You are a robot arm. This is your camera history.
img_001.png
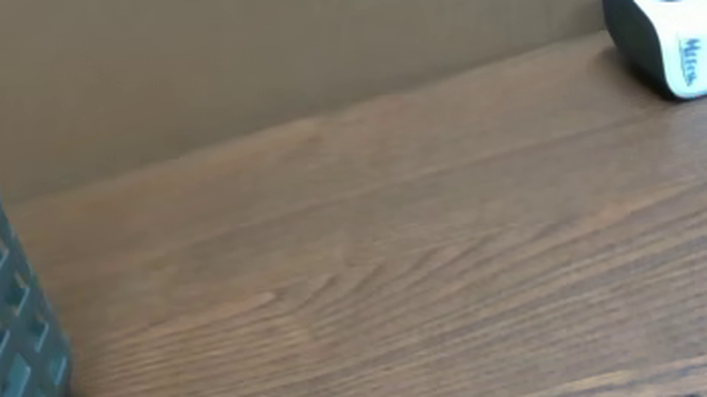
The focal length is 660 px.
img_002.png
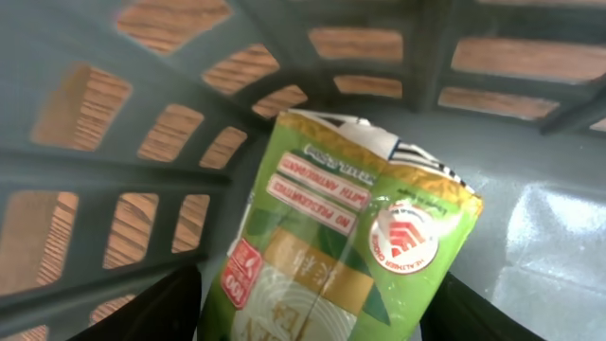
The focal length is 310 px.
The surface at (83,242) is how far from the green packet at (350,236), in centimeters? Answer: I get 6.4 centimeters.
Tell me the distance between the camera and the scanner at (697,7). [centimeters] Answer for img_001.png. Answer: 43.9 centimeters or so.
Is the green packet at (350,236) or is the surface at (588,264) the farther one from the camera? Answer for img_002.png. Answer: The surface at (588,264) is further.
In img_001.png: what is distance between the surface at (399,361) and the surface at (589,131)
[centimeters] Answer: Roughly 23.1 centimeters.
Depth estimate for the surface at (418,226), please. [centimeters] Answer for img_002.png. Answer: Looks like 6.2 centimeters.
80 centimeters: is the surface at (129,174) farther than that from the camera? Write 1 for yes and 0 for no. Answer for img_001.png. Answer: 0
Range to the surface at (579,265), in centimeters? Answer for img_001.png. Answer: Depth: 35.7 centimeters.
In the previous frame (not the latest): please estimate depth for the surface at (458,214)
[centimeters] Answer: That's 42.5 centimeters.
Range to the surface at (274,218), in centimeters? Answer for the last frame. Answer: Around 6.7 centimeters.
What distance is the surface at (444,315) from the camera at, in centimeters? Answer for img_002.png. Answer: It's about 6.7 centimeters away.
